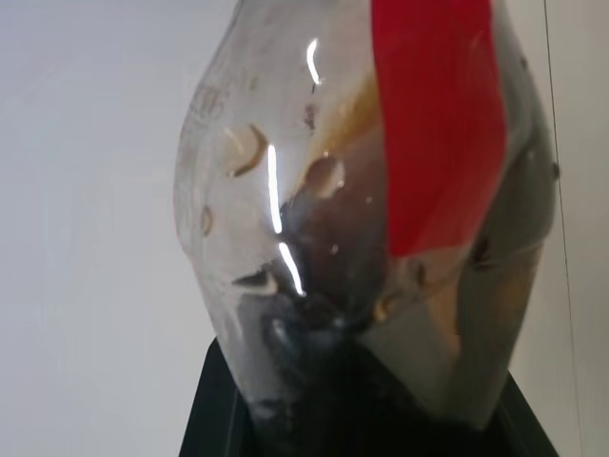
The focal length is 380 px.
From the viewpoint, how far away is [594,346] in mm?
210

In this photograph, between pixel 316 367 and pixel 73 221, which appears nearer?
pixel 316 367

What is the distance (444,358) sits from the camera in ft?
0.28

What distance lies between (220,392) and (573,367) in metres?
0.23

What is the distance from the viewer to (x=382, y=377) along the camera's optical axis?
7.4 cm

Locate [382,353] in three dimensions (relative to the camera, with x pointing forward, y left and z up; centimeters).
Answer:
(7.1, -1.4, -2.4)

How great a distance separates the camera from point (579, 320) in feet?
0.71

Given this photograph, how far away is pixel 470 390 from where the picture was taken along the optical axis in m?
0.08

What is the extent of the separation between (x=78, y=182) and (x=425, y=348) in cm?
44.1

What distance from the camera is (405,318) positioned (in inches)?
3.37

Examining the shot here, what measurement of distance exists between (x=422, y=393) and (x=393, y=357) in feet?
0.04

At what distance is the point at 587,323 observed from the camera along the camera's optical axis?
214mm

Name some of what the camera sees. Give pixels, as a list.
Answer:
- bottle (380, 208)

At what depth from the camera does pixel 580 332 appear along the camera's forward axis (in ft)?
0.71

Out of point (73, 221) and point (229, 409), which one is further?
point (73, 221)

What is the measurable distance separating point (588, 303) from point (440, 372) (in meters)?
0.19

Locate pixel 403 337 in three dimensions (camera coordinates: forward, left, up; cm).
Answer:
(7.8, -2.0, -2.3)
